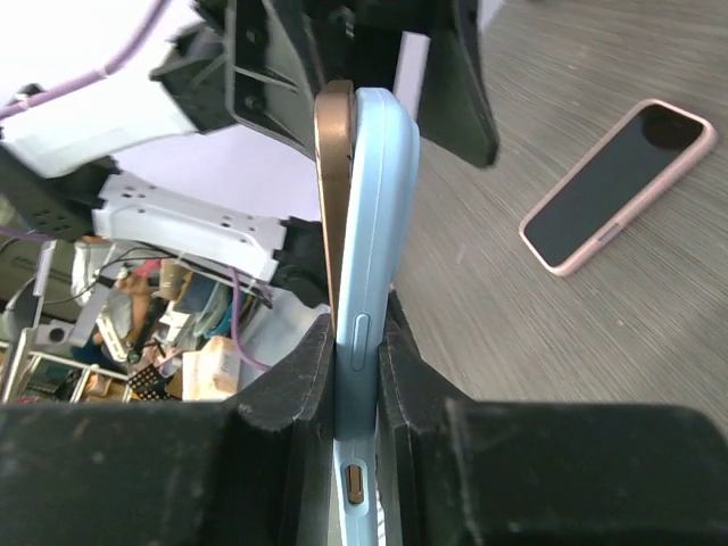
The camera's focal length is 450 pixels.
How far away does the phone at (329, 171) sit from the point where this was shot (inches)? Around 3.9 in
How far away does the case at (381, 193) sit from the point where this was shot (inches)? Around 3.8 in
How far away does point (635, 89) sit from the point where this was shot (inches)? Around 15.1 in
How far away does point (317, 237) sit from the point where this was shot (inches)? Around 21.2 in
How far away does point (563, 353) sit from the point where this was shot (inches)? Around 13.4 in
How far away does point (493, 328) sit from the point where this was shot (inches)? Around 16.1 in
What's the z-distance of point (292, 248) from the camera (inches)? Around 20.4 in
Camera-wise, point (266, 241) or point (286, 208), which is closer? Point (266, 241)
